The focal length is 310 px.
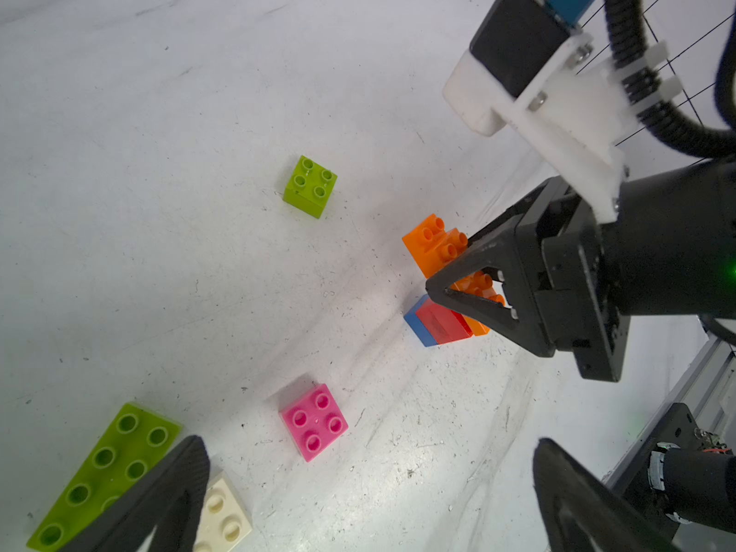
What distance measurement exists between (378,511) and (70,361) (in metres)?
0.203

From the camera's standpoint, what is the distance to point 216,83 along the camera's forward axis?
0.801 ft

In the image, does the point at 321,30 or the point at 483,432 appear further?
the point at 321,30

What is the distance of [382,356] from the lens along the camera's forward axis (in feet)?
0.787

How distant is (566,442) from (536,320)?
22.3cm

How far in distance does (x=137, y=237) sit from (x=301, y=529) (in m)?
0.198

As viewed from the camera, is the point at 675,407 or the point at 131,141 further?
the point at 675,407

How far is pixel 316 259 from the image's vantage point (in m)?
0.239

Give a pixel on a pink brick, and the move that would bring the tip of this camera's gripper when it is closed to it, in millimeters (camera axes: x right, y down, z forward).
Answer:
[314,419], offset (-34, 32, 96)

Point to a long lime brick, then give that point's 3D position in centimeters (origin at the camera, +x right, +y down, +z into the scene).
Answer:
(107, 472), at (-13.0, 9.2, 15.6)

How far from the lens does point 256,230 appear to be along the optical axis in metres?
0.227

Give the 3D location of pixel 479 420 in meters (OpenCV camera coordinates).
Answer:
(0.094, 0.114, 0.259)

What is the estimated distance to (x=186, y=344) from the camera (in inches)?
7.55

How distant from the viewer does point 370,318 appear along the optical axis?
24.5 cm

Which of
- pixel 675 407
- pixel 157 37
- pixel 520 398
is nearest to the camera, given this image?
pixel 157 37

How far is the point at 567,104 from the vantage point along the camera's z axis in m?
0.120

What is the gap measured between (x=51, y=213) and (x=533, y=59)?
258 millimetres

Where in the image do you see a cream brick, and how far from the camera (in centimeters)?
(222,516), 16.2 centimeters

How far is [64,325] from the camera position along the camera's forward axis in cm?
17.2

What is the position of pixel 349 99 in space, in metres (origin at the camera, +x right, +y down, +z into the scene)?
(-0.016, -0.156, 0.293)
